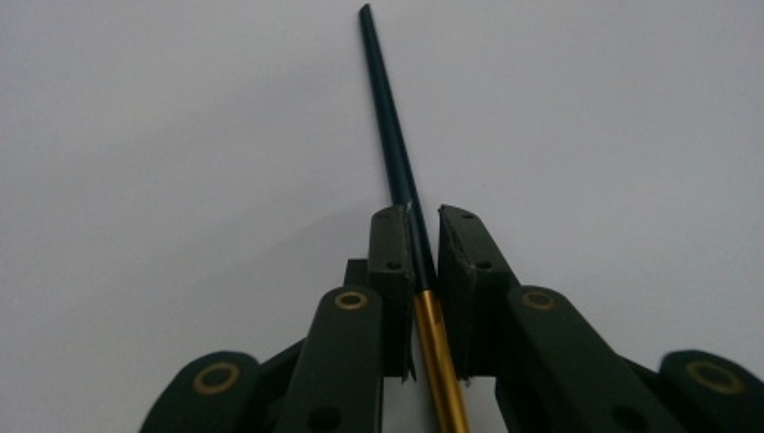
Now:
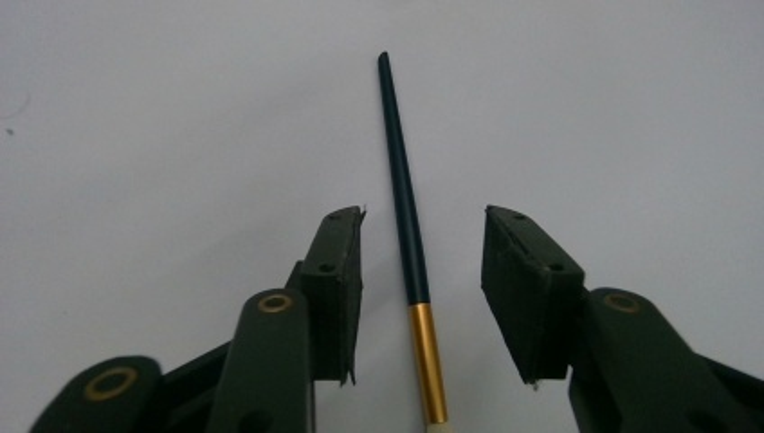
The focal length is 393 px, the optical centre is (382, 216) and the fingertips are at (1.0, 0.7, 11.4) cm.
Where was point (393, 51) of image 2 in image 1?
[381, 7]
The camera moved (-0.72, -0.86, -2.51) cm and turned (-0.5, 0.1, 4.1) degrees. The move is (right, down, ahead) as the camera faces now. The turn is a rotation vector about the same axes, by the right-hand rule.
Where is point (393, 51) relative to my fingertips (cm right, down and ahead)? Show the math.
Same point in image 1: (381, 7)
Lens distortion: small
Corrected for the turn = (381, 7) rotated by (0.5, -0.1, -4.1) degrees = (365, 3)
Shift in y = 3 - 51 = -48 px
Pixels from centre = 3 - 216 = -213 px
Depth = (focal length × move down - pixels from centre × move ahead) / shift = (393 × (-0.86) - (-213) × (-2.51)) / (-48) = (-337.98 - 534.63) / (-48) = -872.61 / (-48) = 18.2 cm
Right of the camera = (x - centre x) × depth / focal length = (393 - 382) × 18.2 / 393 = 0.5 cm
Down from the camera = (y - centre y) × depth / focal length = (51 - 216) × 18.2 / 393 = -7.6 cm
From the fingertips = (right, down, depth) - fingertips = (0.5, -7.6, 18.2) - (1.0, 0.7, 11.4) = (-0.5, -8.3, 6.8) cm
If I closed now, would that point be between the fingertips? no
